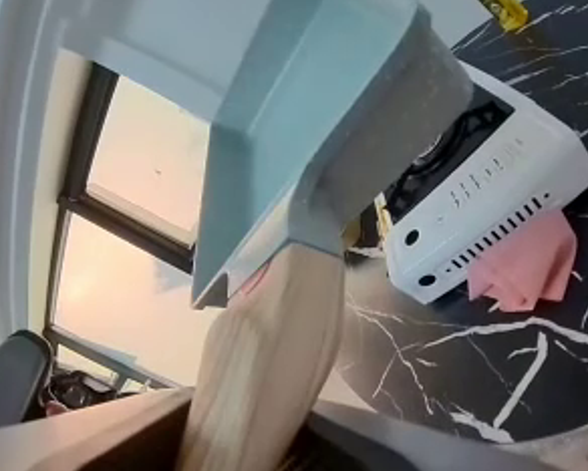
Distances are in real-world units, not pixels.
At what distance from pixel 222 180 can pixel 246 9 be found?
0.969 meters

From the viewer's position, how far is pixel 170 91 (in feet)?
3.226

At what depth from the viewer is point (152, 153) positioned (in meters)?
1.441

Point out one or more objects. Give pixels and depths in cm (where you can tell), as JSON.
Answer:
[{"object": "pink cloth", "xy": [526, 262]}, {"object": "pan", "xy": [305, 119]}, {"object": "stove", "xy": [494, 192], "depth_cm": 30.8}, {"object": "handle", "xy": [242, 421]}]

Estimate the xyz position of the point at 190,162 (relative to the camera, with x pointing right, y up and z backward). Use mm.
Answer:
(-523, 383, -1478)

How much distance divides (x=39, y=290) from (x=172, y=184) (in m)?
1.449

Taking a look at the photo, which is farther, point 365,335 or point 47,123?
point 47,123

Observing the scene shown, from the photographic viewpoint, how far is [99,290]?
6.618 ft

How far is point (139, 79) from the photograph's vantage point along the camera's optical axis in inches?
37.34

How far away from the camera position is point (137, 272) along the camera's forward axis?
1902mm

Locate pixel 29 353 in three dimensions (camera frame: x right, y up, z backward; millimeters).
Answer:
(-130, -60, -111)

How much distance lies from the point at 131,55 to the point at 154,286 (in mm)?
1540

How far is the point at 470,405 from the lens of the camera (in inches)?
11.40

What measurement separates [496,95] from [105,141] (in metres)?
1.640

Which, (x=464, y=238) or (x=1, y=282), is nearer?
(x=464, y=238)

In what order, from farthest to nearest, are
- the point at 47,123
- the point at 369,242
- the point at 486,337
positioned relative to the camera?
1. the point at 47,123
2. the point at 369,242
3. the point at 486,337

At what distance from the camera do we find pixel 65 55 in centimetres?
89.9

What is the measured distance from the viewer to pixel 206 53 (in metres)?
0.947
